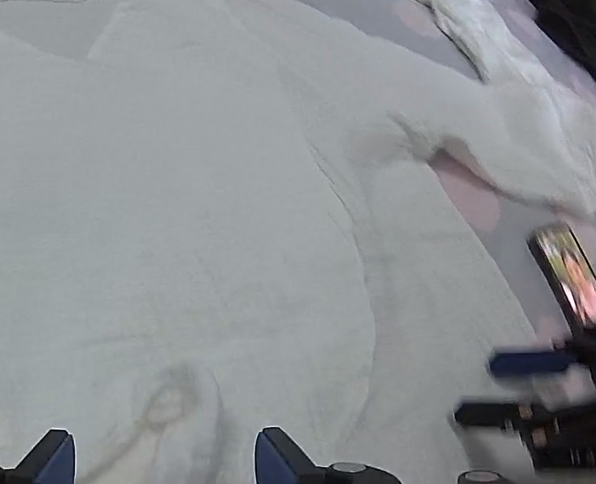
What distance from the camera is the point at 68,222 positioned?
0.934 ft

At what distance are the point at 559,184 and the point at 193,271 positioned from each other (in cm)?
42.2

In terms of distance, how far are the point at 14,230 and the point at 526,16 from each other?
94.4 centimetres

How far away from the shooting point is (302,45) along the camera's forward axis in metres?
0.506

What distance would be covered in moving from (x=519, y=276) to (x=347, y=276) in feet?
0.635

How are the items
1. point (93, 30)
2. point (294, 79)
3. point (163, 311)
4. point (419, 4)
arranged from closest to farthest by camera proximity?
point (163, 311)
point (93, 30)
point (294, 79)
point (419, 4)

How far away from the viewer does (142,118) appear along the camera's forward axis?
13.97 inches

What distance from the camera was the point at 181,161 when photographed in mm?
348

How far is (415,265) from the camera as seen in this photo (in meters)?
0.397

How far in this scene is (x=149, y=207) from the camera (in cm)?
31.4

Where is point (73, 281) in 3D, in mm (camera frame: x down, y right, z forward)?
(17, -103, 266)

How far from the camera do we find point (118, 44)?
0.393 metres

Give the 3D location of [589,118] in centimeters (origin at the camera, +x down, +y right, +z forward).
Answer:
(-13.9, 32.7, 60.6)

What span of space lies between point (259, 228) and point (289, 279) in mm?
35

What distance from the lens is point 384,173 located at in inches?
17.21

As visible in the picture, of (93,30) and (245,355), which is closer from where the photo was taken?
(245,355)

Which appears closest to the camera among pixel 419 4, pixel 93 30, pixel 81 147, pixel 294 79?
pixel 81 147

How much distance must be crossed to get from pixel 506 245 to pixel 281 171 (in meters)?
0.216

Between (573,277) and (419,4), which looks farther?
(419,4)

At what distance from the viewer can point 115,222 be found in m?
0.298

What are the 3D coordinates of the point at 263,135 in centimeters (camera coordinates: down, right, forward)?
(-7.0, -2.2, 39.7)

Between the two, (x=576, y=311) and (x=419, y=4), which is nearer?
(x=576, y=311)

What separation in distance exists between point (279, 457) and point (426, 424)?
23.0cm
